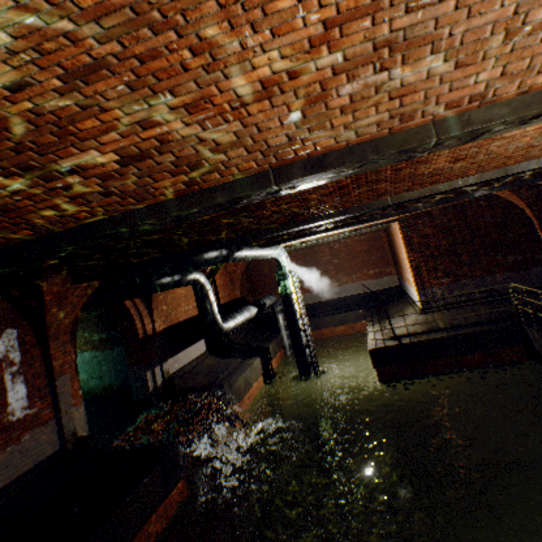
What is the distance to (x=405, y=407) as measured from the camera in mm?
15687

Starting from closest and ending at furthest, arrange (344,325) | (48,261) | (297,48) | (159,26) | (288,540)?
(159,26) → (297,48) → (48,261) → (288,540) → (344,325)

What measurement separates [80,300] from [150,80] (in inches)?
373

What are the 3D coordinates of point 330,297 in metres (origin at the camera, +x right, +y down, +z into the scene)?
(3.83, 1.59, 28.20)

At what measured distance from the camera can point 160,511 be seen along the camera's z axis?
946 cm

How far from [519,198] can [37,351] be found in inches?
646

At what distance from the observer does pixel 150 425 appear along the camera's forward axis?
1318 cm

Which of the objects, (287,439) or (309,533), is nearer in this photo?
(309,533)

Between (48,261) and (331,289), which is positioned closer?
(48,261)

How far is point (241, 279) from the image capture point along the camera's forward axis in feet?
87.3

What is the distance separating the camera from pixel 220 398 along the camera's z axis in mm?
13598

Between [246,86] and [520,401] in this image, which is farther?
[520,401]

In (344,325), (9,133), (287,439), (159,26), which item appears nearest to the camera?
(159,26)

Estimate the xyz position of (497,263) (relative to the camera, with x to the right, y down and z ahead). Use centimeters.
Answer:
(867, -39, 1679)

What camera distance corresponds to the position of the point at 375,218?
42.2 ft

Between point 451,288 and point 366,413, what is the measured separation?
9.29 meters

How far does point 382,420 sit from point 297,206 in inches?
654

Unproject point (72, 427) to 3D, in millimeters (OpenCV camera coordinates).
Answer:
(-4731, 3659, 10107)

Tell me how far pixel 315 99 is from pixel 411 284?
17521 mm

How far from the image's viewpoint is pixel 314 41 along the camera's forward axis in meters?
1.99

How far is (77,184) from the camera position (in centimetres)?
299

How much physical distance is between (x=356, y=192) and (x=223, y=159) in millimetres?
4763

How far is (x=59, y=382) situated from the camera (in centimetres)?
989
